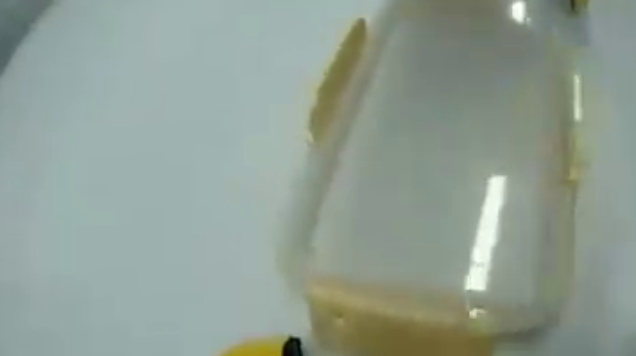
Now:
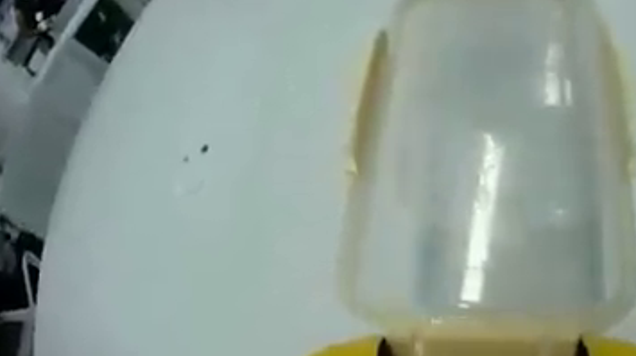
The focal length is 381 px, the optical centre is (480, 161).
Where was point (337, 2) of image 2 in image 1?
out of view
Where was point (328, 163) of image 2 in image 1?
out of view
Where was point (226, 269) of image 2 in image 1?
[203, 3]
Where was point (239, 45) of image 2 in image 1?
out of view
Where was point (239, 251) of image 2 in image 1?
out of view
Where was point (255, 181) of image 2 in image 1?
out of view
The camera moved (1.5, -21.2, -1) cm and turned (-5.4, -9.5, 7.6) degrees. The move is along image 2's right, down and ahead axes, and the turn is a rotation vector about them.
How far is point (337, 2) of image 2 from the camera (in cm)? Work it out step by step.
Same point in image 1: out of view, so can't triangulate
Depth ≈ 37.9 cm
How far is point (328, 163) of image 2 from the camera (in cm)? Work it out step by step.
Same point in image 1: out of view, so can't triangulate
Depth ≈ 28.4 cm
